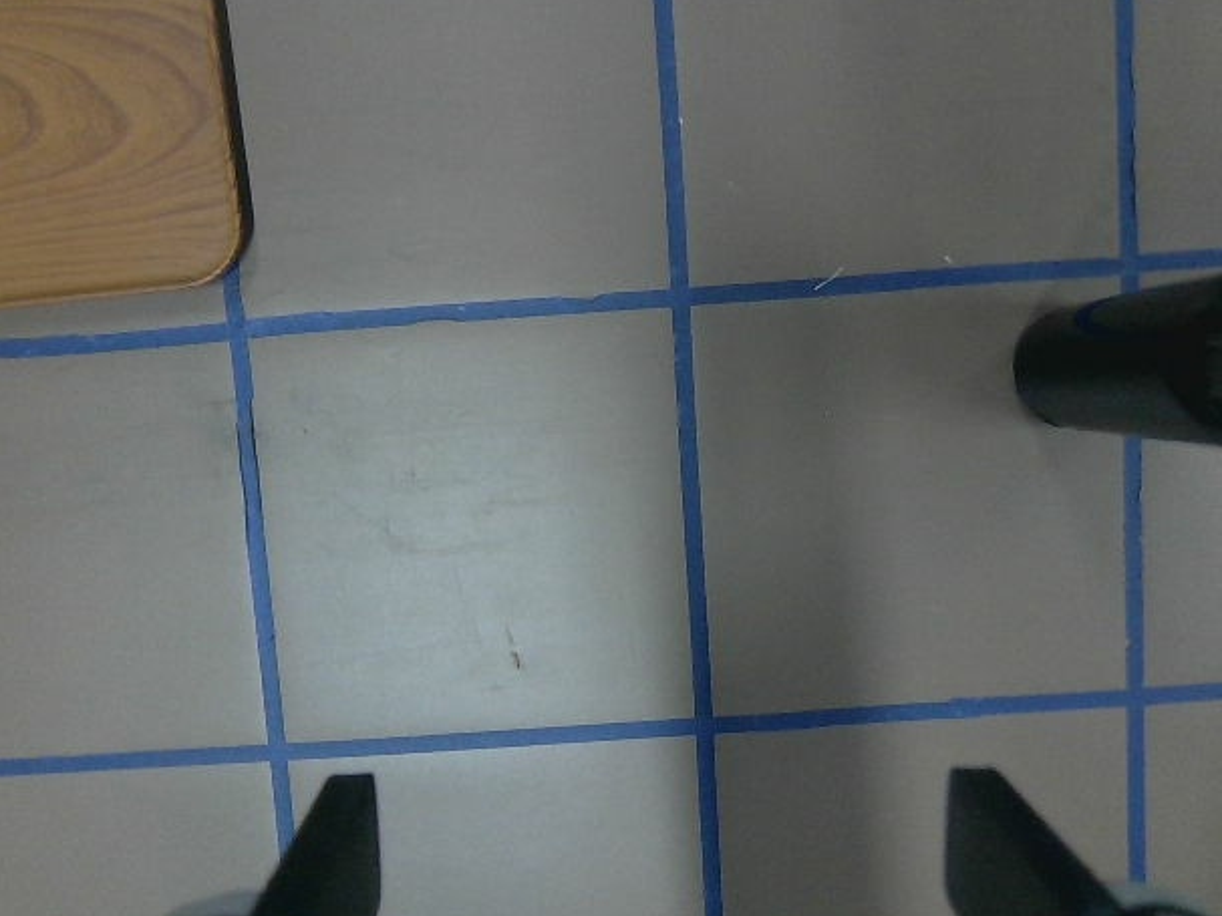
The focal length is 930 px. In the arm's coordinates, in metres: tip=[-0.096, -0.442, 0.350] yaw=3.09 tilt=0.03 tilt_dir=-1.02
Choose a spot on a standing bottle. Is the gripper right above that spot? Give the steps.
Standing bottle: at (1120, 363)
Spot straight below the gripper: (619, 512)
Error right in the image ≈ 0.217 m
Error up in the image ≈ 0.076 m
Image right, in the arm's axes = (cos(yaw), sin(yaw)) = (cos(3.09), sin(3.09)) = (-0.999, 0.052)
Image up, in the arm's axes = (-sin(yaw), cos(yaw)) = (-0.052, -0.999)
Move = error right × image right + error up × image up = 0.217 × (-0.999, 0.052) + 0.076 × (-0.052, -0.999) = (-0.221, -0.065) m
Target = tip + move = (-0.096, -0.442) + (-0.221, -0.065) = (-0.317, -0.507) m
Distance to move = √((-0.221)² + (-0.065)²) = 0.230 m
Lined up (within 0.02 m)? 0.230 ≥ 0.02, so no
